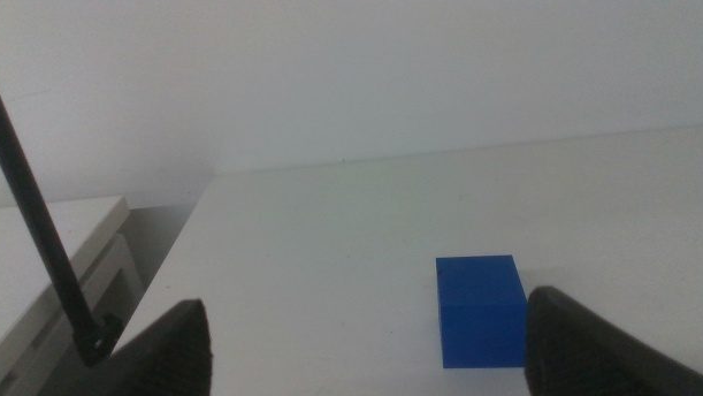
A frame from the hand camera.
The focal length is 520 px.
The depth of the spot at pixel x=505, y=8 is 563 millimeters.
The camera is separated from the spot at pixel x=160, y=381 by 91 millimeters.
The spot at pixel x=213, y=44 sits 591 millimeters from the camera.
